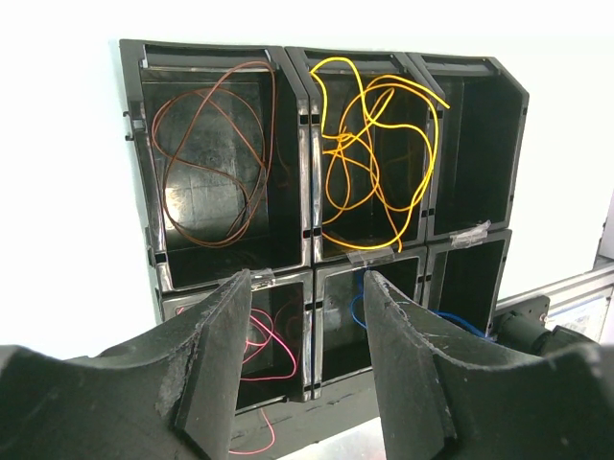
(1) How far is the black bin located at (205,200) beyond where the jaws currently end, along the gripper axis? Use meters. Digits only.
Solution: 0.156
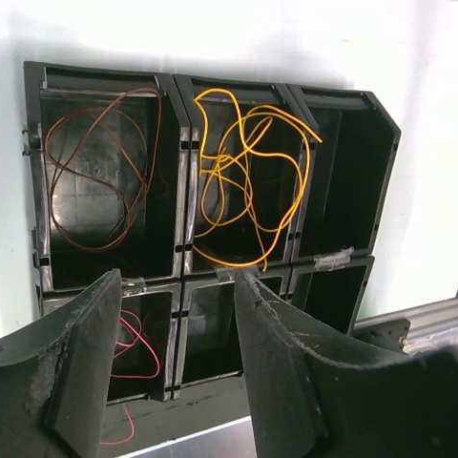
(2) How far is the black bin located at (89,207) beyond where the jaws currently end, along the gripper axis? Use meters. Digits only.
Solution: 0.168
